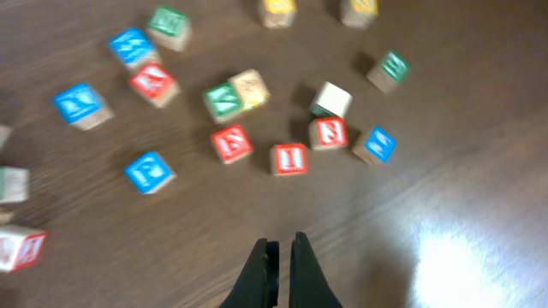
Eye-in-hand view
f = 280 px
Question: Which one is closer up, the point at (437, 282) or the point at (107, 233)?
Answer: point at (107, 233)

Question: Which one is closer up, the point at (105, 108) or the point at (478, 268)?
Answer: point at (105, 108)

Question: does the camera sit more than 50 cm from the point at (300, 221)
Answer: Nope.

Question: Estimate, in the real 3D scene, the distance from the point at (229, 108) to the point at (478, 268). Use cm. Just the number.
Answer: 36.6

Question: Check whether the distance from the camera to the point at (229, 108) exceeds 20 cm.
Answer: Yep.

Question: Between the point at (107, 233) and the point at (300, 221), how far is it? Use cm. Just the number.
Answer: 20.1

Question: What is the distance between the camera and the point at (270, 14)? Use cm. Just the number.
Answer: 32.4

